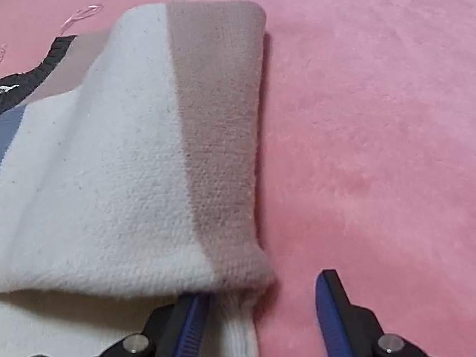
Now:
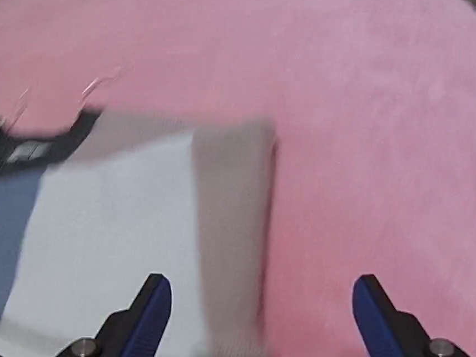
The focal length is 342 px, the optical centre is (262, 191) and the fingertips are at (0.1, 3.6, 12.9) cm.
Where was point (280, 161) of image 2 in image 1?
[272, 49]
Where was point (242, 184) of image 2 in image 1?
[229, 57]
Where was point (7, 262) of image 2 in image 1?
out of view
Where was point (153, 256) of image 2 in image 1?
[131, 159]
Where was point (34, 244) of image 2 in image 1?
[10, 182]
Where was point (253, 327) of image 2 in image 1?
[249, 233]
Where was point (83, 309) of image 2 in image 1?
[59, 237]
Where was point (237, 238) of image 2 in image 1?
[225, 121]
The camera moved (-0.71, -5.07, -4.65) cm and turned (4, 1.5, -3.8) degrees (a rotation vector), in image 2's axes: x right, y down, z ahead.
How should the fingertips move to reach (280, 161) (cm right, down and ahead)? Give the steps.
Match in image 1: (272, 49)
Lens distortion: too large to triangulate
Depth by eye ≈ 24.9 cm
Right of the camera = (x - centre x) · depth / focal length = (280 - 262) · 24.9 / 342 = 1.3 cm
Down from the camera = (y - centre y) · depth / focal length = (161 - 191) · 24.9 / 342 = -2.2 cm
From the fingertips = (right, down, depth) - fingertips = (1.3, -2.2, 24.9) - (0.1, 3.6, 12.9) = (1.2, -5.8, 12.0) cm
Between the fingers? no
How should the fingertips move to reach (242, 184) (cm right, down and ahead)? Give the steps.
Match in image 1: (229, 57)
Lens distortion: small
Corrected for the turn = (229, 57) rotated by (-4, -1.5, 3.8) degrees = (229, 81)
Parallax in y = 81 - 184 = -103 px
Pixels from centre = 81 - 191 = -110 px
Depth = (focal length · move down - pixels from centre · move ahead) / parallax = (342 · (-5.07) - (-110) · (-4.65)) / (-103) = (-1733.94 - 511.5) / (-103) = -2245.44 / (-103) = 21.8 cm
Right of the camera = (x - centre x) · depth / focal length = (242 - 262) · 21.8 / 342 = -1.3 cm
Down from the camera = (y - centre y) · depth / focal length = (184 - 191) · 21.8 / 342 = -0.4 cm
From the fingertips = (right, down, depth) - fingertips = (-1.3, -0.4, 21.8) - (0.1, 3.6, 12.9) = (-1.4, -4.0, 8.9) cm
Between the fingers? no
